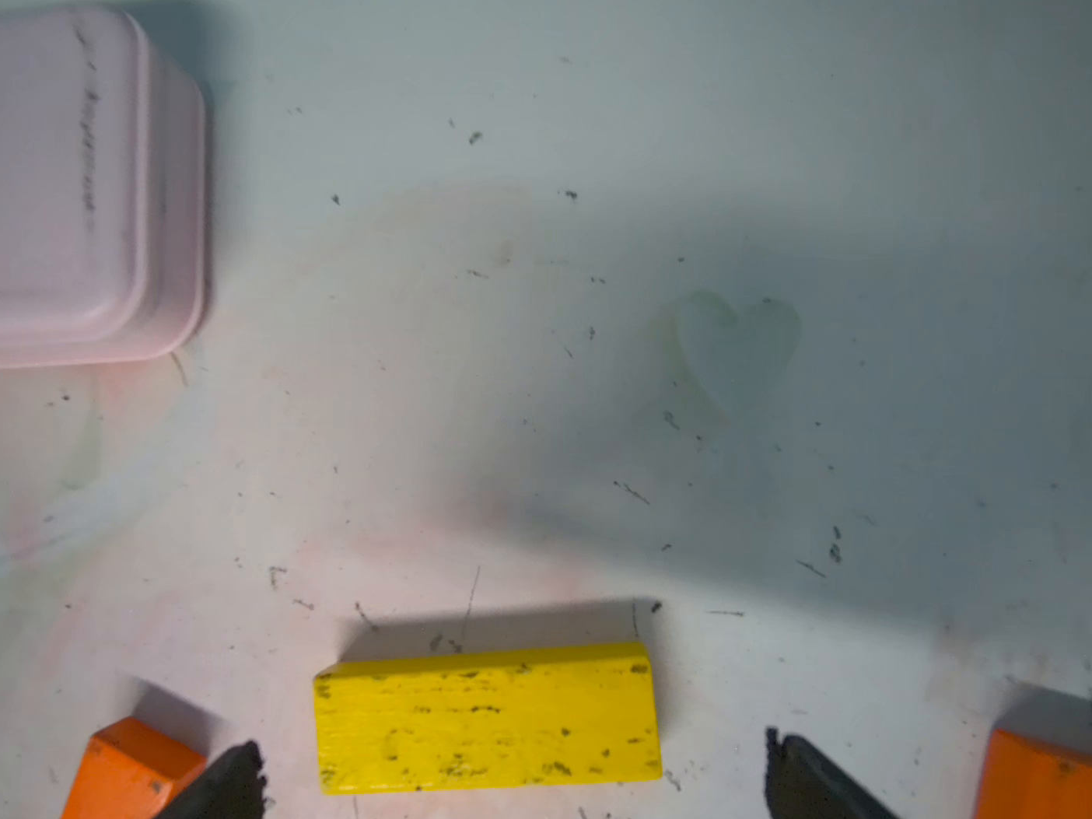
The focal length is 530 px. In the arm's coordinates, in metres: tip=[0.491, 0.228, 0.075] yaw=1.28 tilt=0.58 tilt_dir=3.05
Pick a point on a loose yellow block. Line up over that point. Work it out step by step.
Loose yellow block: pixel (488, 719)
Going straight down, the gripper lands at: (525, 691)
Error right in the picture ≈ -0.009 m
Error up in the picture ≈ -0.007 m
Picture right, in the arm's axes = (cos(yaw), sin(yaw)) = (cos(1.28), sin(1.28)) = (0.287, 0.958)
Picture up, in the arm's axes = (-sin(yaw), cos(yaw)) = (-0.958, 0.287)
Move = error right × picture right + error up × picture up = -0.009 × (0.287, 0.958) + (-0.007) × (-0.958, 0.287) = (0.004, -0.011) m
Target = tip + move = (0.491, 0.228) + (0.004, -0.011) = (0.495, 0.217) m
Length of the move = √(0.004² + (-0.011)²) = 0.012 m
Lined up to begin with (within 0.02 m)? 0.012 < 0.02, so yes
